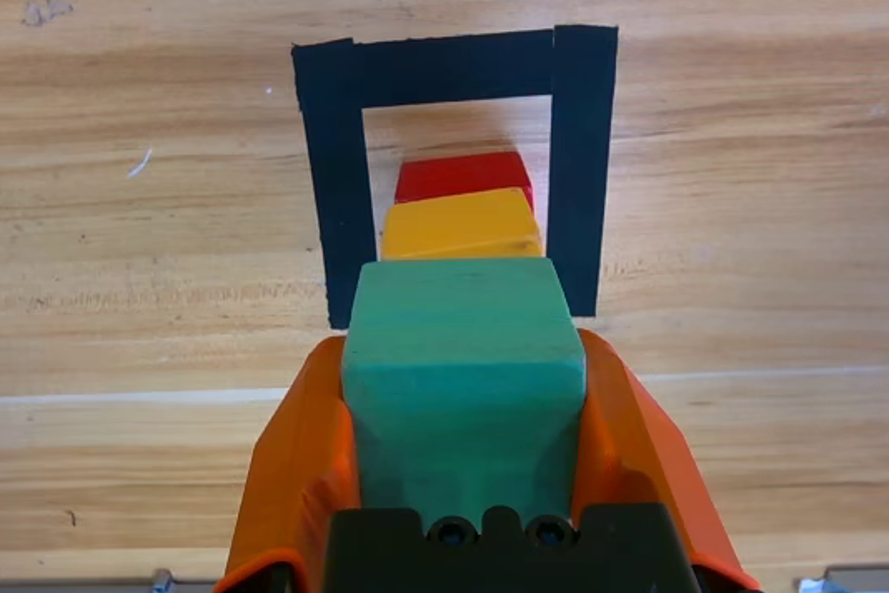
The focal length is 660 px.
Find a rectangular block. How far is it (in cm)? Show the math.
Pixel: (463, 355)
Opposite edges: (345, 396), (585, 388)
Span in the image = √((585 − 345)² + (396 − 388)²) = 240 px
Real span ≈ 4.0 cm
Distance from the camera = focal length × real span / span in the image = 660 × 4.0 / 240 = 11.0 cm
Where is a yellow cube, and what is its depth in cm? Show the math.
Pixel: (475, 224)
Opposite edges: (386, 226), (535, 221)
Span in the image = √((535 − 386)² + (226 − 221)²) = 149 px
Real span ≈ 3.9 cm
Distance from the camera = focal length × real span / span in the image = 660 × 3.9 / 149 = 17.3 cm
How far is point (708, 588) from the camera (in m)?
0.083
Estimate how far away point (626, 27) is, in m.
0.202
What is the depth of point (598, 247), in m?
0.237
